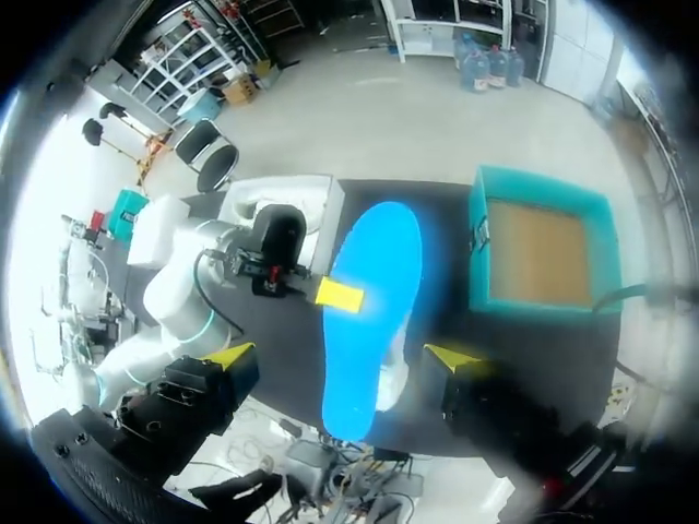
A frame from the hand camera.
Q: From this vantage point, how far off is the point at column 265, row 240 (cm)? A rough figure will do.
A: Around 24cm.
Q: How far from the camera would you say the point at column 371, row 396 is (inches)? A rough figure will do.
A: I'd estimate 8in.
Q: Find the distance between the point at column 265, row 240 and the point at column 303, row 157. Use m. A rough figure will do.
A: That's roughly 1.74m.
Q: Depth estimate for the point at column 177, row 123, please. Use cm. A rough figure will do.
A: About 298cm.
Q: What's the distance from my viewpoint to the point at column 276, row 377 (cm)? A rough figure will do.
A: 57cm or so.
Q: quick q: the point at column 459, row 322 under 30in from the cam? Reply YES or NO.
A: YES.
